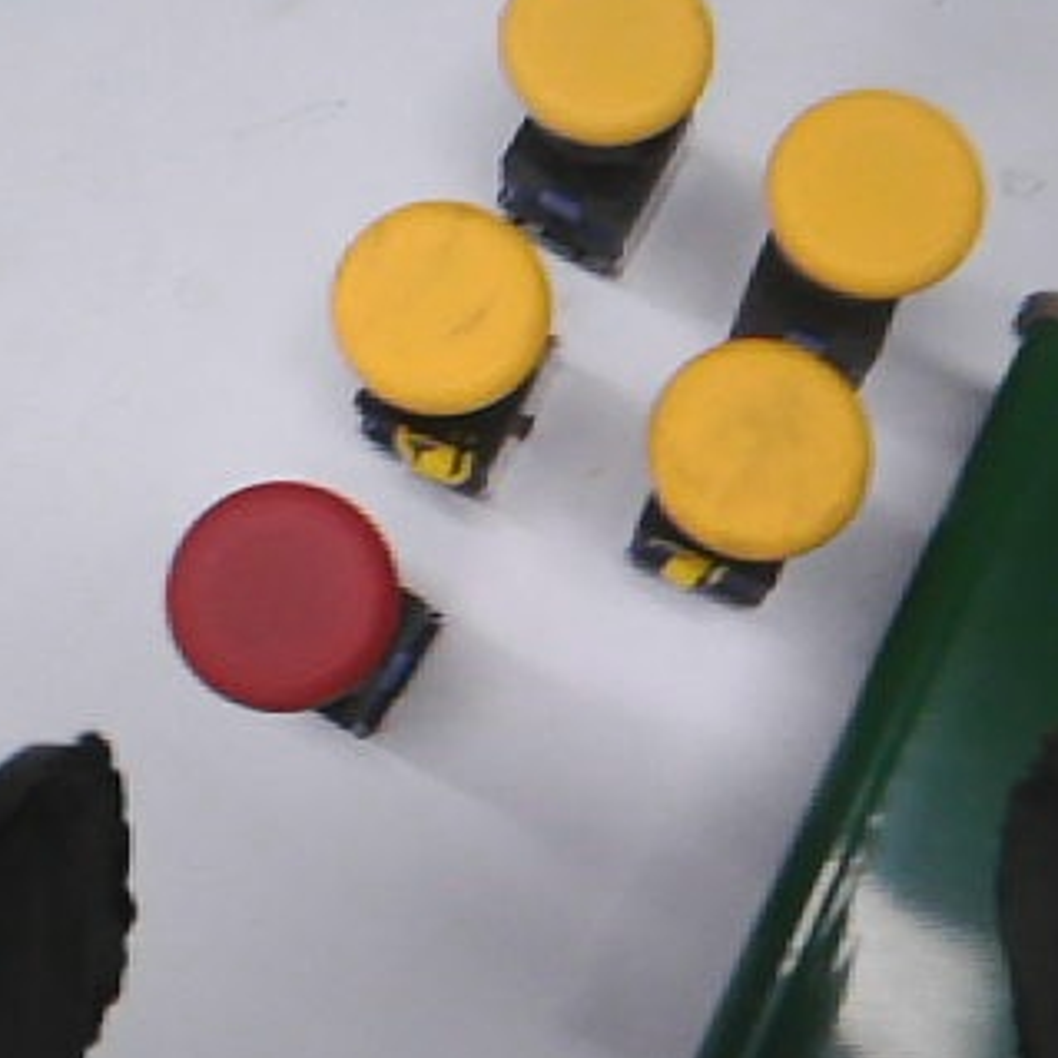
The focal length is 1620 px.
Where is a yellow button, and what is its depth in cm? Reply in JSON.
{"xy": [605, 31], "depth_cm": 28.8}
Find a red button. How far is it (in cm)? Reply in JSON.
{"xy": [280, 588], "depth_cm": 26.7}
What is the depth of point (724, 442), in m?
0.273
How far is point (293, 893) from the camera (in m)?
0.330
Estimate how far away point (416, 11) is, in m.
0.369
